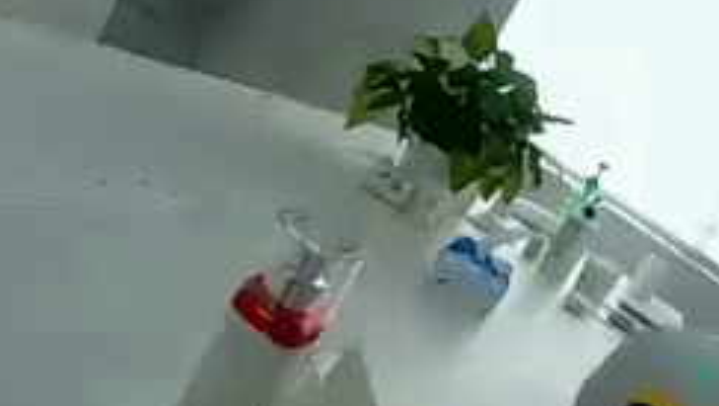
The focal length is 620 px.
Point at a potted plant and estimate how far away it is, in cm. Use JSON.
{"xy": [460, 99], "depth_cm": 110.4}
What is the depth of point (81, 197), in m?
0.537
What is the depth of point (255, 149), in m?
1.001
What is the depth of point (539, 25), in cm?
244.3
